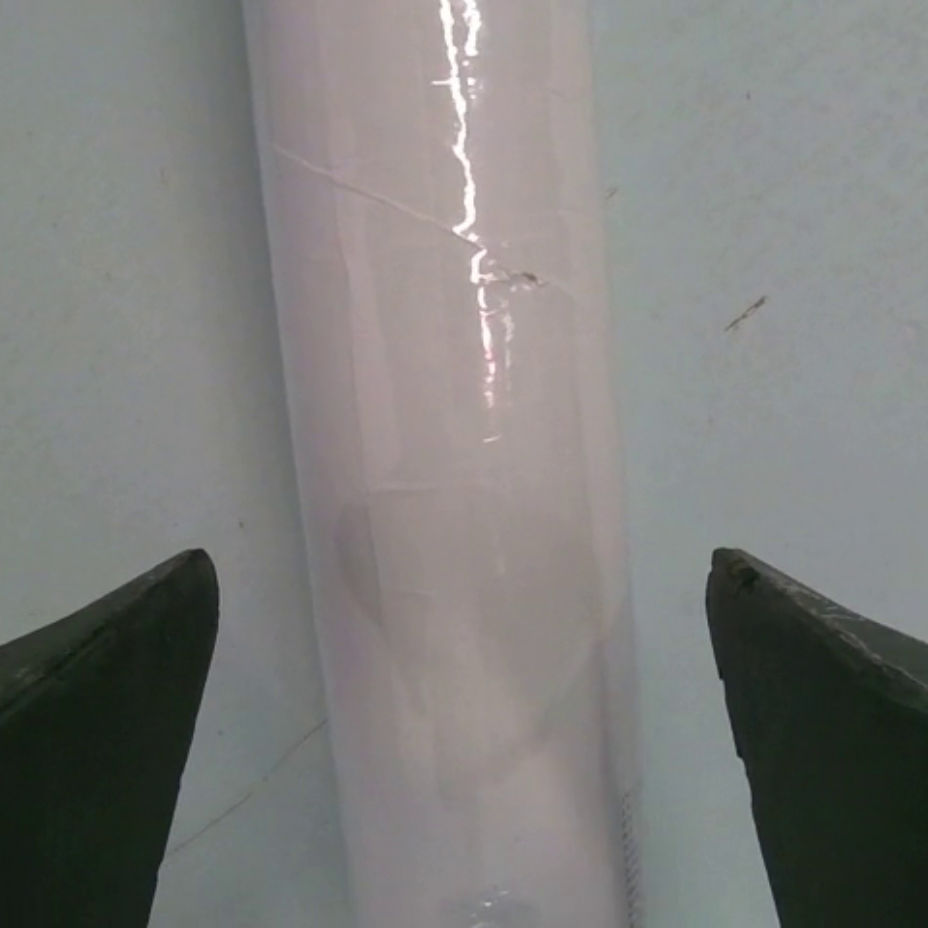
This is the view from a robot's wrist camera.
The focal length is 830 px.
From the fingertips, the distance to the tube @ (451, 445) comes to 22 millimeters.
